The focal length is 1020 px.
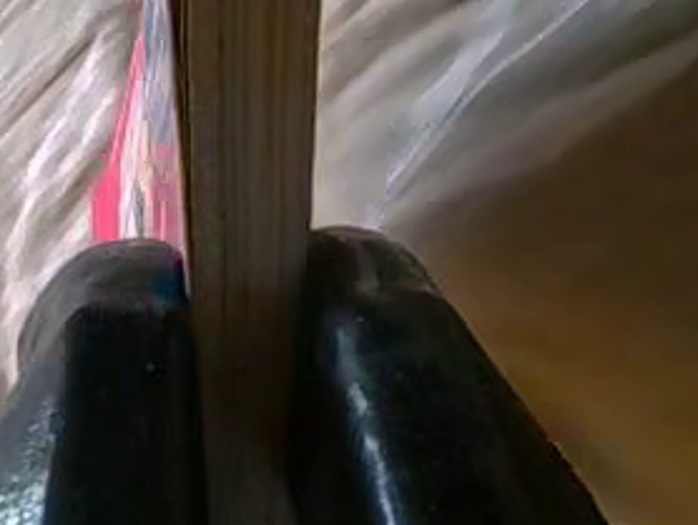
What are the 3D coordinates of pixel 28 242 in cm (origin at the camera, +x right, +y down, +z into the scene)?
(-13.0, -0.8, 38.9)

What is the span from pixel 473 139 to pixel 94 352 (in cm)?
22.5

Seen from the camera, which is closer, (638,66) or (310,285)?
(310,285)

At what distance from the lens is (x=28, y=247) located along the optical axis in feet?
1.27

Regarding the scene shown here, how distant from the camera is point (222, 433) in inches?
3.31

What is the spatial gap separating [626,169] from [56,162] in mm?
242

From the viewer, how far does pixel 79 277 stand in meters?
0.08

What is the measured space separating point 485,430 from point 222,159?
0.03m

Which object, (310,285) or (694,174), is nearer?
(310,285)

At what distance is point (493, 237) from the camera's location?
0.878 ft

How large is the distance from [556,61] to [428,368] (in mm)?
222

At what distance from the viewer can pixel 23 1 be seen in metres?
0.48

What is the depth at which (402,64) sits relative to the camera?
311 mm

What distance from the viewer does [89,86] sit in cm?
41.5

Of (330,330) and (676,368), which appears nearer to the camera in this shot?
(330,330)

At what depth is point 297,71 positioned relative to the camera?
0.241 feet

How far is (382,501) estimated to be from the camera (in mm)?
64

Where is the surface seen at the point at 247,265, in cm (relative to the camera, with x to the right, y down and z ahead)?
(-0.8, 0.0, 7.8)

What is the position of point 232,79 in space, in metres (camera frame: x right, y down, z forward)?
(-0.009, -0.013, 0.072)

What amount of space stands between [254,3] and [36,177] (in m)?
0.36

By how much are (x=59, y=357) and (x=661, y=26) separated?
230 mm

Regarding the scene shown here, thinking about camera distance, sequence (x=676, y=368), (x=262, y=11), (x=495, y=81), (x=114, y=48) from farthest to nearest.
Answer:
(x=114, y=48), (x=495, y=81), (x=676, y=368), (x=262, y=11)

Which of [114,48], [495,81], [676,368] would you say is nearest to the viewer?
[676,368]
